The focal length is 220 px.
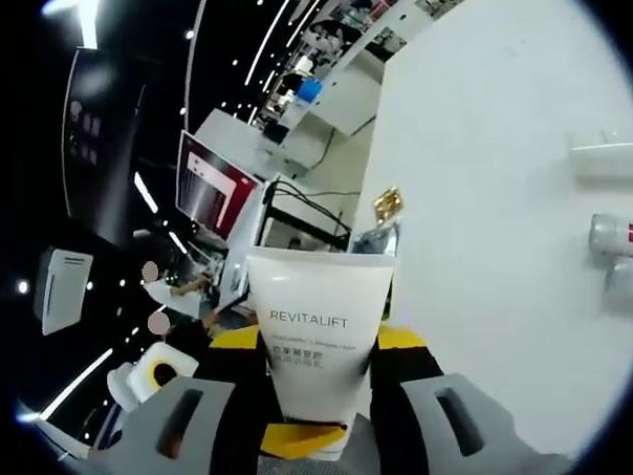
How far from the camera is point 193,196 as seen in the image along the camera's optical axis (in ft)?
1.864

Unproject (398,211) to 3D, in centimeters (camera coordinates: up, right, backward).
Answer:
(4.3, 13.5, -34.5)

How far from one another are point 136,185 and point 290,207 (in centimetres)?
291.7

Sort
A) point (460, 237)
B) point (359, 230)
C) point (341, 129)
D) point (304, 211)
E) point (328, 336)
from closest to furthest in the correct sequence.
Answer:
point (328, 336) < point (460, 237) < point (359, 230) < point (304, 211) < point (341, 129)

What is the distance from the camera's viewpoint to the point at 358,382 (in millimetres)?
93

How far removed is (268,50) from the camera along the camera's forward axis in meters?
3.921

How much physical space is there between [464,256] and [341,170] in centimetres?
259.0

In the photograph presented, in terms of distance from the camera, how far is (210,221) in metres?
0.644

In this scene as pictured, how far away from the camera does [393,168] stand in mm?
406

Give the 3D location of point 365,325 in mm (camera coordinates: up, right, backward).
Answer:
(-35, 19, -81)

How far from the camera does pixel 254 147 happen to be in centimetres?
397.5

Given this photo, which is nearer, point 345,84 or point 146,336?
point 345,84

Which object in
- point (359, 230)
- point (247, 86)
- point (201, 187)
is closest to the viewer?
point (359, 230)

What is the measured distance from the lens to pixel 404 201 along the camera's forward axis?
34.2cm

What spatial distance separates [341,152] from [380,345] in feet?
10.204

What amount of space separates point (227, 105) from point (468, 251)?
5585mm

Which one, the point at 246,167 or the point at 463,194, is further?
the point at 246,167

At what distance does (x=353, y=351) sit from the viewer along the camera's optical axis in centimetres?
8.5

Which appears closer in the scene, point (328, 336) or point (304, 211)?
point (328, 336)

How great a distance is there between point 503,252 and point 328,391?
0.206 m

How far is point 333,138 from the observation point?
3499 mm

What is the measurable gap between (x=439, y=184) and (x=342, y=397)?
299mm

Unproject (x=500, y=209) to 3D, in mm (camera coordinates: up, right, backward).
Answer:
(30, 204, -182)
